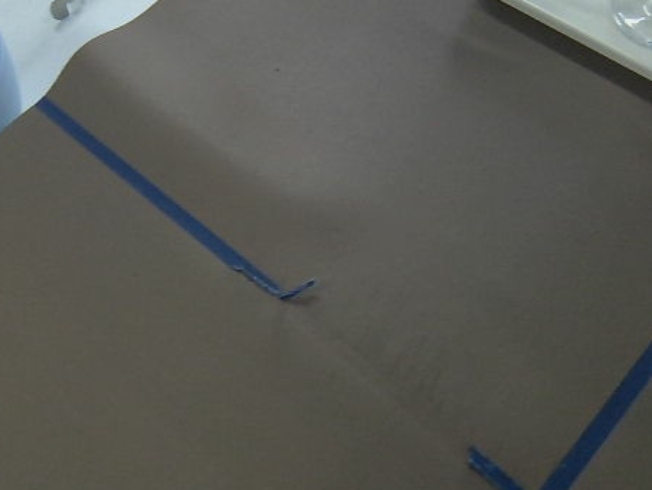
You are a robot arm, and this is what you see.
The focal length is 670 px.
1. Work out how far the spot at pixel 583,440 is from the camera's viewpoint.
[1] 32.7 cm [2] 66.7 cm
[1]
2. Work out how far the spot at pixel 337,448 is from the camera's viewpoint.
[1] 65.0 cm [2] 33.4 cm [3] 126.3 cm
[2]
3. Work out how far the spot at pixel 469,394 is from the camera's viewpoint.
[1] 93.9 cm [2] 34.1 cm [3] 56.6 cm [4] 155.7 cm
[2]
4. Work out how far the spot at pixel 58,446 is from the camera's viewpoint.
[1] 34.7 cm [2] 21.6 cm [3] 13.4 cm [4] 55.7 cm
[1]
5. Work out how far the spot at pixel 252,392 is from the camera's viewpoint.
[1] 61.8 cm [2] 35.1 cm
[2]
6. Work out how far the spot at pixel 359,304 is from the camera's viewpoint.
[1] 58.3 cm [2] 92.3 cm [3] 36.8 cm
[3]
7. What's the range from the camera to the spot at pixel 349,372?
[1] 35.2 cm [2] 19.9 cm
[1]
